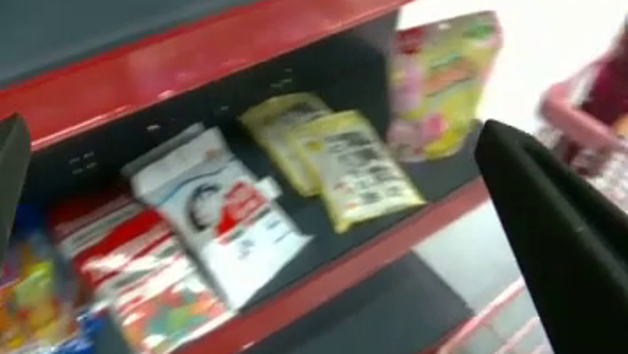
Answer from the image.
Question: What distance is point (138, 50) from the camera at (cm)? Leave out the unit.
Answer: 32.4

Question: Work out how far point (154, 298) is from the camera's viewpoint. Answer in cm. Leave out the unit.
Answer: 61.0

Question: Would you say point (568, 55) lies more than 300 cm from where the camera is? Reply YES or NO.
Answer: NO

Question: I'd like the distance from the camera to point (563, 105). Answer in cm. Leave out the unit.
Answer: 63.2

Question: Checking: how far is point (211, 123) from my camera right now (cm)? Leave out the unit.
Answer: 82.0

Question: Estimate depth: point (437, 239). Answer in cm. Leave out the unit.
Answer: 131.3

